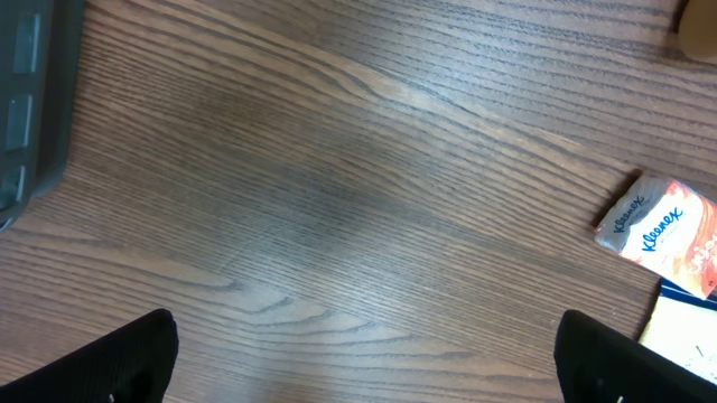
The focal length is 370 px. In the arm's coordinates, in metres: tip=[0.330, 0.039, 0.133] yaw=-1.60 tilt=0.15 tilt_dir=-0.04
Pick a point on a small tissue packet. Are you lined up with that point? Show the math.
Small tissue packet: pixel (658, 227)
Going straight down, the gripper lands at: (358, 188)
Error right in the picture ≈ 0.170 m
Error up in the picture ≈ -0.013 m
Picture right, in the arm's axes = (cos(yaw), sin(yaw)) = (cos(-1.60), sin(-1.60)) = (-0.029, -1.000)
Picture up, in the arm's axes = (-sin(yaw), cos(yaw)) = (1.000, -0.029)
Move = error right · picture right + error up · picture up = 0.170 · (-0.029, -1.000) + (-0.013) · (1.000, -0.029) = (-0.018, -0.170) m
New position = tip + move = (0.330, 0.039) + (-0.018, -0.170) = (0.312, -0.131) m
Length of the move = √((-0.018)² + (-0.170)²) = 0.171 m
Lined up (within 0.02 m)? 0.171 ≥ 0.02, so no
